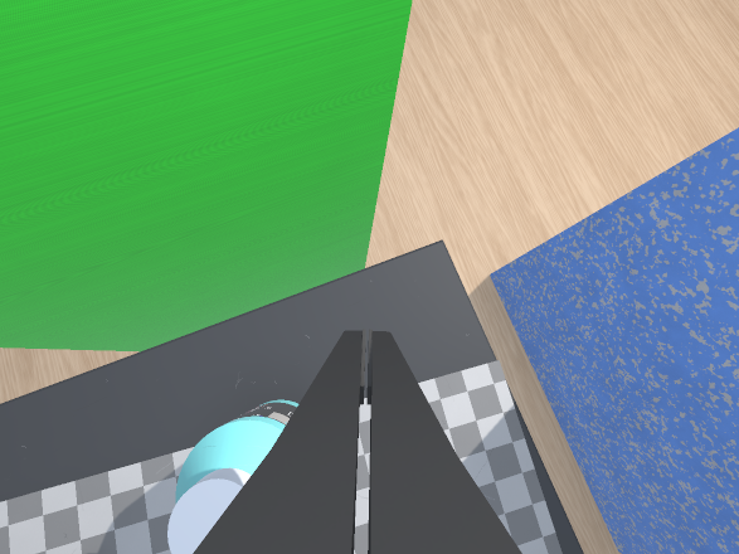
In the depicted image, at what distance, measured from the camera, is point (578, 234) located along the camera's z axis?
0.634m

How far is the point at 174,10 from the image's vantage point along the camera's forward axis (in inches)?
6.83

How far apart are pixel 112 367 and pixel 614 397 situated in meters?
0.793

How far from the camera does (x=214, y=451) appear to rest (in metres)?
0.155

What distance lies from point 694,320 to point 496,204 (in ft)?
2.105

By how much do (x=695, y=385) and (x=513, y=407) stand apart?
17.69 inches

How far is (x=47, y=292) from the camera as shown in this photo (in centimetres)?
39.1

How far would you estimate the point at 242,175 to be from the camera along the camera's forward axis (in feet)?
1.059

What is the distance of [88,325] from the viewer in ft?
1.747

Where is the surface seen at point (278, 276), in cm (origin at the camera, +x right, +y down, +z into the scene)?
(-16.2, -0.1, 66.4)

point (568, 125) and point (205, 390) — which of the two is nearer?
point (205, 390)

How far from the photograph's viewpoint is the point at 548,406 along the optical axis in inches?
37.63

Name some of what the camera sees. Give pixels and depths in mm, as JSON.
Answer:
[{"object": "bottle", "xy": [232, 467], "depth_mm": 145}]

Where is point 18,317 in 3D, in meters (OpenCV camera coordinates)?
(-0.397, 0.046, 0.422)

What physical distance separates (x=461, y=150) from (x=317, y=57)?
3.114 feet

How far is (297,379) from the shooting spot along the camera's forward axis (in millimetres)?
255

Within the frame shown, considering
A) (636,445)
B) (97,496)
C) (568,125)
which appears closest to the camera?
(97,496)

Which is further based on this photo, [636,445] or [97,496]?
[636,445]
